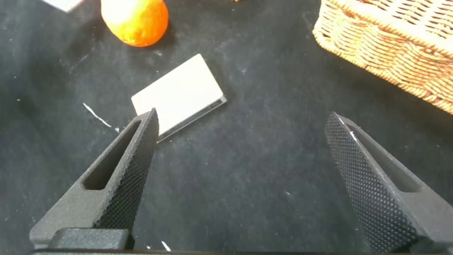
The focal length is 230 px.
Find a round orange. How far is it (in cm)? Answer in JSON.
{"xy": [136, 18], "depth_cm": 25.4}
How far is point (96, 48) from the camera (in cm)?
33.4
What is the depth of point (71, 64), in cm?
33.9
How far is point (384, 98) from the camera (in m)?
0.213
